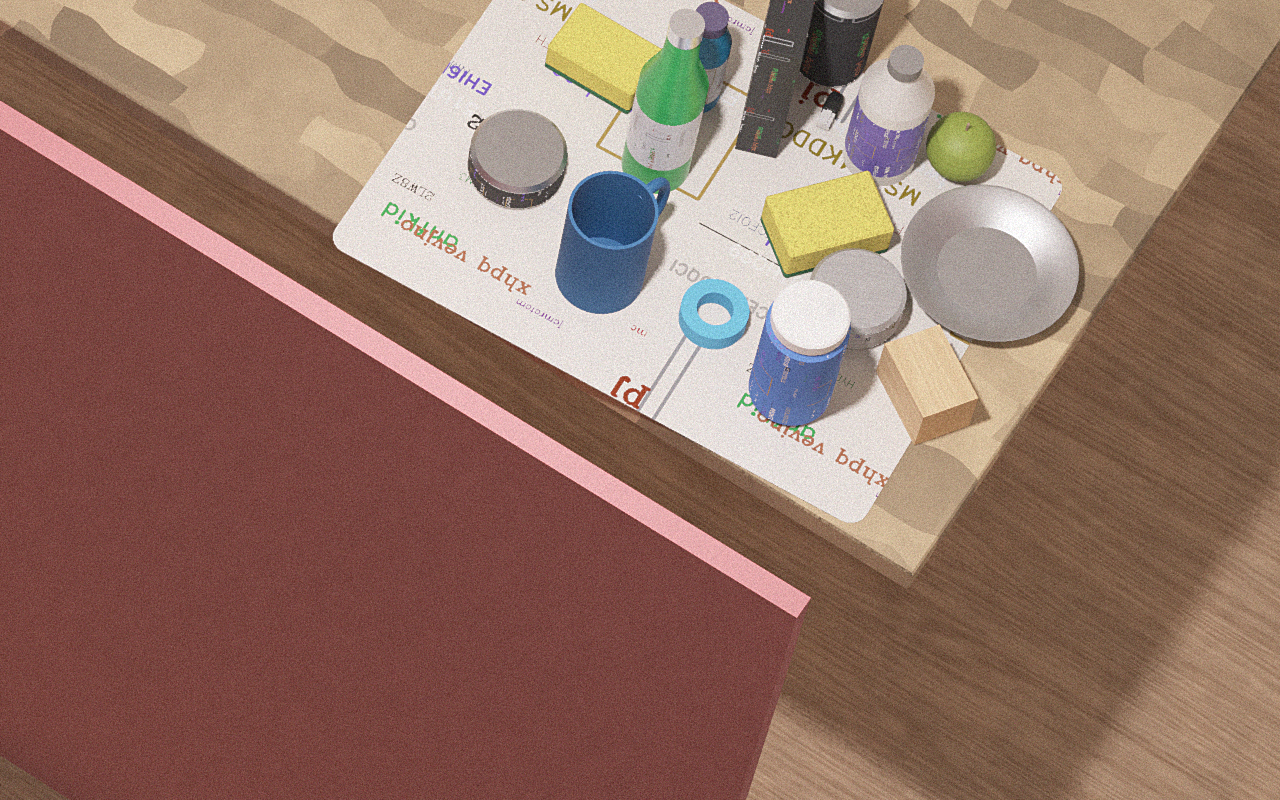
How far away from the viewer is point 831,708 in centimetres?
518.9

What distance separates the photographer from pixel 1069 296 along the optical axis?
468.9 cm

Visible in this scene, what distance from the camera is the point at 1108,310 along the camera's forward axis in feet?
17.83

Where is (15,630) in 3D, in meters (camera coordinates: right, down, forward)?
(-0.556, 0.205, 4.816)

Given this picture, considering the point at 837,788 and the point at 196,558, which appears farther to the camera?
the point at 837,788

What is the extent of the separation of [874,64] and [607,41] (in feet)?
0.80

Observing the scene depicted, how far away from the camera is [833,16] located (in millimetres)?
4683

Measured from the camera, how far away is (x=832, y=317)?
4514 mm

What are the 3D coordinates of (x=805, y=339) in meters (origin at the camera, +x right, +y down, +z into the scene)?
(0.138, -0.050, 4.501)

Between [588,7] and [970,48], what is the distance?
1.142 ft

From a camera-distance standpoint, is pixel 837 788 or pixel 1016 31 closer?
pixel 1016 31

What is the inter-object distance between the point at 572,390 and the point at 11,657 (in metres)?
0.72

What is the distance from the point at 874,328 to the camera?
4.63m

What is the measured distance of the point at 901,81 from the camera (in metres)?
4.62

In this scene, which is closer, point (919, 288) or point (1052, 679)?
point (919, 288)

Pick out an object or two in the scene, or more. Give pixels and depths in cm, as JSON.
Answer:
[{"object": "block", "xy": [926, 384], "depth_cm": 459.6}, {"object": "bottle", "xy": [889, 117], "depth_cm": 464.5}]

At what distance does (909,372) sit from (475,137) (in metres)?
0.43

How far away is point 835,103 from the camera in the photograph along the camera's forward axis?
4.76 meters
